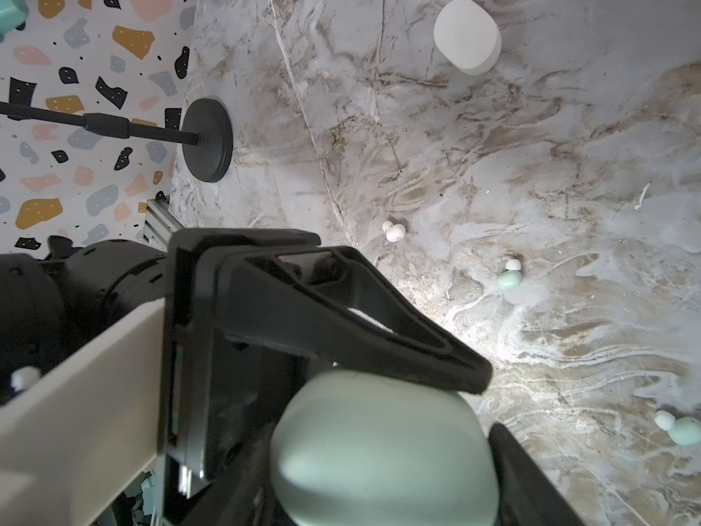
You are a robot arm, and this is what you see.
Compare the depth of the pale mint charging case at pixel 385,452 and the shut white case at pixel 466,36. Which is farther?
The shut white case.

Estimate how far from the lens point 92,57 is. Answer in cm.
~52.3 centimetres.

So is point 251,243 further from the camera than 30 centimetres, would you say?
No.

Estimate depth: point 545,24. Answer in cm.
~24.0 centimetres.

Any idea how far the shut white case at pixel 466,36 is from the pale mint charging case at pixel 385,452, in cm?
~29.2 centimetres.

